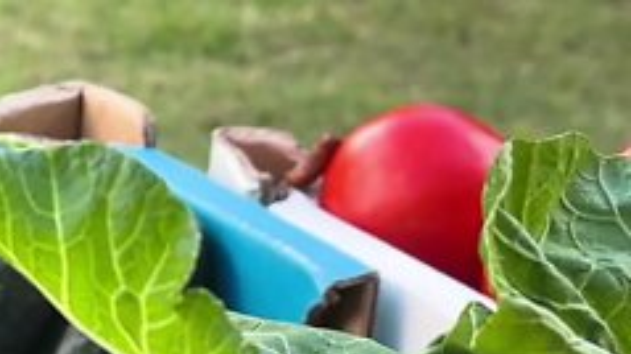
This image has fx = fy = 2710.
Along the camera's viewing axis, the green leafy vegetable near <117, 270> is 25.1 inches out.
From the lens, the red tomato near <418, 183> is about 42.2 inches away.
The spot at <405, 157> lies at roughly 42.4 inches from the camera.
